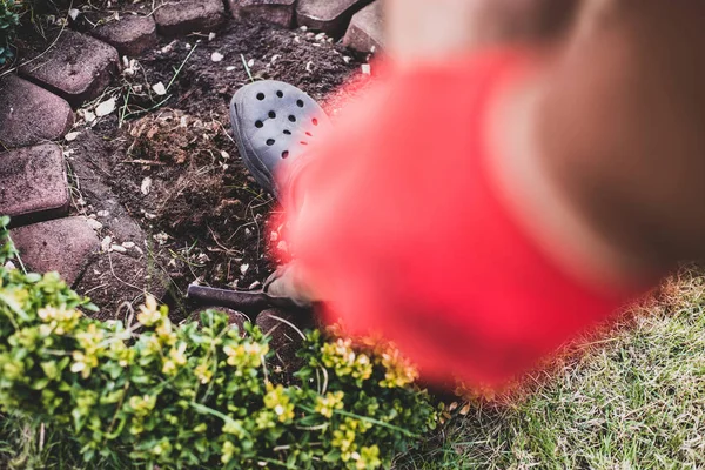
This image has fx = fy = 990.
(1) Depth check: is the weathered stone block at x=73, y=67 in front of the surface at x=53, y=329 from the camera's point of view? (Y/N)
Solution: N.
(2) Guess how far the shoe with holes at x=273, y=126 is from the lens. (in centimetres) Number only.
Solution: 116.9
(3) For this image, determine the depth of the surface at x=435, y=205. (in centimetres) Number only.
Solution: 86.0
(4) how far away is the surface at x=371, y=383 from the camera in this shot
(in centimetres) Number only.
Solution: 99.5
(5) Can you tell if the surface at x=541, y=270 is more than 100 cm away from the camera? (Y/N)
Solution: N.
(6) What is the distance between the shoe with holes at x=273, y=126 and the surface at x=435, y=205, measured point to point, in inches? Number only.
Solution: 14.4
